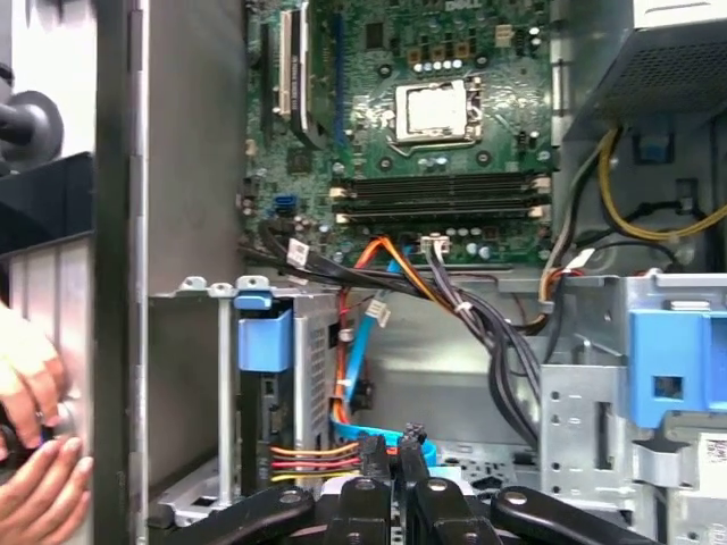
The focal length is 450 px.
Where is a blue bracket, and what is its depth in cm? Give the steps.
Pixel: (677, 363)
Endpoints: (678, 311), (678, 410)
Apparent size = 410 - 311 = 99 px
True size: about 3.8 cm
Depth = focal length * true size / apparent size = 450 * 3.8 / 99 = 17.3 cm
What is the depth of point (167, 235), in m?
0.28
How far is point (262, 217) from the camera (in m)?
0.38
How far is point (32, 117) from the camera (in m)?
0.44
